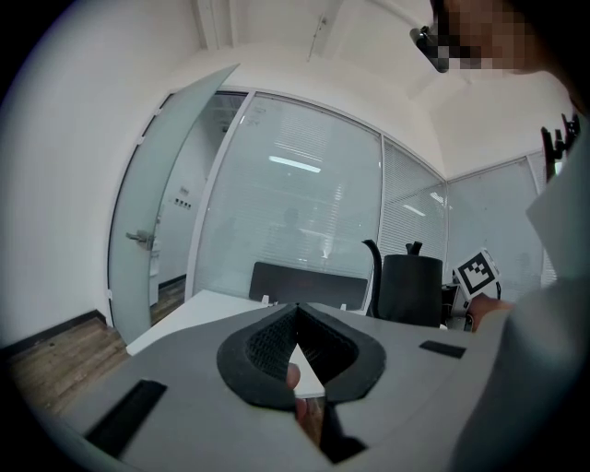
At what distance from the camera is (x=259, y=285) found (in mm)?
807

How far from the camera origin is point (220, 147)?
0.811 meters

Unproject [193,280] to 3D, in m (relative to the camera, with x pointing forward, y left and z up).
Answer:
(0.751, 0.661, -0.292)

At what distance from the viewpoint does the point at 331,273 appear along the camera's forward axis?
3.019 ft

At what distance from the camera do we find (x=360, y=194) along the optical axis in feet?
3.236

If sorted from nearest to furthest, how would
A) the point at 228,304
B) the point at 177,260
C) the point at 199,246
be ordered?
the point at 228,304
the point at 199,246
the point at 177,260

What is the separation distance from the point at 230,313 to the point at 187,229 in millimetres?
2518

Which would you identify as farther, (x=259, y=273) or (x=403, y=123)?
(x=403, y=123)

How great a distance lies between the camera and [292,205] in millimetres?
888

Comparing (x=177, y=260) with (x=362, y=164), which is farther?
(x=177, y=260)

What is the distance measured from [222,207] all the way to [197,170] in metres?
2.182

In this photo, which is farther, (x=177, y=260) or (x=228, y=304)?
(x=177, y=260)

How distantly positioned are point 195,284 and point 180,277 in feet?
7.426

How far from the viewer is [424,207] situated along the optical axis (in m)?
1.158

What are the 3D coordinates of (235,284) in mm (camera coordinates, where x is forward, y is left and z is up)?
(811, 383, -311)

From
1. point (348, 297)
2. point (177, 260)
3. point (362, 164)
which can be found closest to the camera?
point (348, 297)

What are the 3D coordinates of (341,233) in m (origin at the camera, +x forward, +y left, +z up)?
(0.943, -0.317, 0.012)

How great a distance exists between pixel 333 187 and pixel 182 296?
267.1 cm

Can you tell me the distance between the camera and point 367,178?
1.008 m

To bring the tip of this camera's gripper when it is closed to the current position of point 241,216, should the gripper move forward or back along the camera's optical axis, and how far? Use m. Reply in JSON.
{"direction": "forward", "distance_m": 0.723}

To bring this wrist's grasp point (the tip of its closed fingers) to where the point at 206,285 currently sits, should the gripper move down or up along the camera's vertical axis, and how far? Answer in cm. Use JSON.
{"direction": "down", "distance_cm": 26.9}

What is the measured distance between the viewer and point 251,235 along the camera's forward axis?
0.838 meters

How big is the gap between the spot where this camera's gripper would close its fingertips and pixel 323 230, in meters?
0.831

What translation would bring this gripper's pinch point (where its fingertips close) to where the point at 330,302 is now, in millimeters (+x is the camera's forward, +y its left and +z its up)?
(772, -227, -409)

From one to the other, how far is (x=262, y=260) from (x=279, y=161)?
2.199 feet

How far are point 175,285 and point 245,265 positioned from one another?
2397 mm

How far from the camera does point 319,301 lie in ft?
2.849
